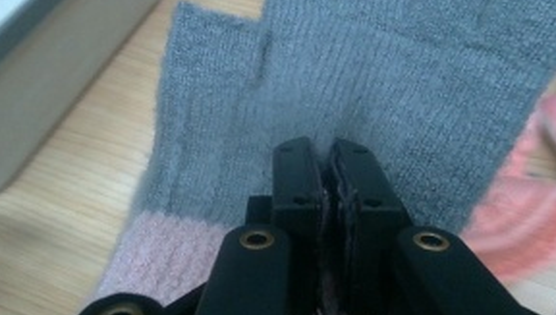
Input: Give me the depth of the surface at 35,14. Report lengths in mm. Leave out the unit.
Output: 254
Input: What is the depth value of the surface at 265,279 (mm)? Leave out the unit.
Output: 61
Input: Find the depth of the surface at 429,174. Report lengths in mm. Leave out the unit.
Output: 114
